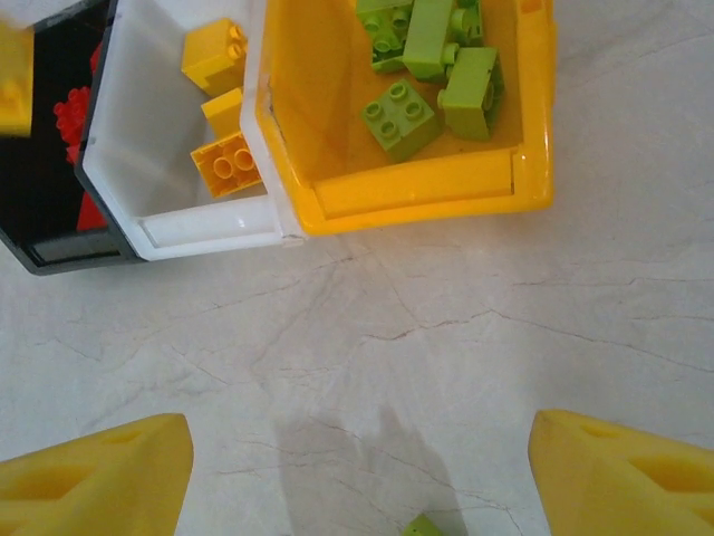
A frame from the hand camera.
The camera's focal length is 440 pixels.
[request] If a marble started at the white bin @ (x=150, y=123) and rolled straight toward the right edge of the photo, would it cross the photo's centre line?
[reply] yes
[request] Would the lime green brick @ (x=442, y=27) have a bigger row number than the lime-green studded plastic brick @ (x=399, y=120) in an image array where row 0 is the top?
[reply] no
[request] For someone facing the lens head-on, which arm, left or right, could reach the white bin @ (x=150, y=123) without crossing their body?
[reply] right
[request] With scissors working up from the picture's bottom, which of the lime green brick @ (x=442, y=27) or the lime-green studded plastic brick @ (x=399, y=120) do they reach first?
[reply] the lime-green studded plastic brick
